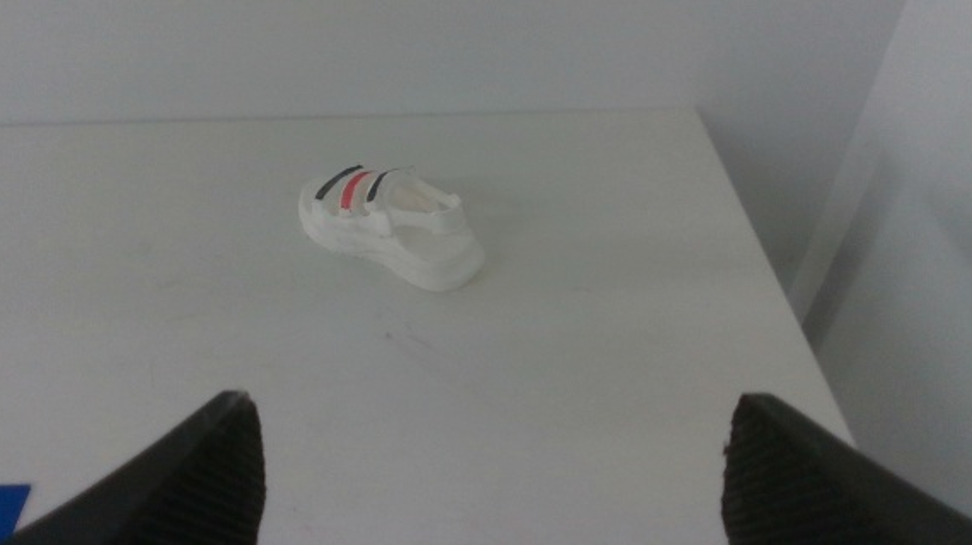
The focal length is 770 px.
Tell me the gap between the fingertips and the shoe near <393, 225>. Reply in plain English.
338 mm from the fingertips.
